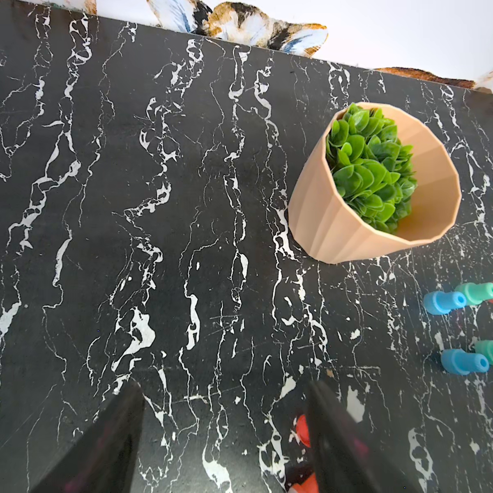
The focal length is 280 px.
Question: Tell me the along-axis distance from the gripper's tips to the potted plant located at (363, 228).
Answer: Approximately 5.4 inches.

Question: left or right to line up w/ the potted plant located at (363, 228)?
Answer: Right.

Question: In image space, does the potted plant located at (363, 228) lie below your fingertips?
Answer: No.

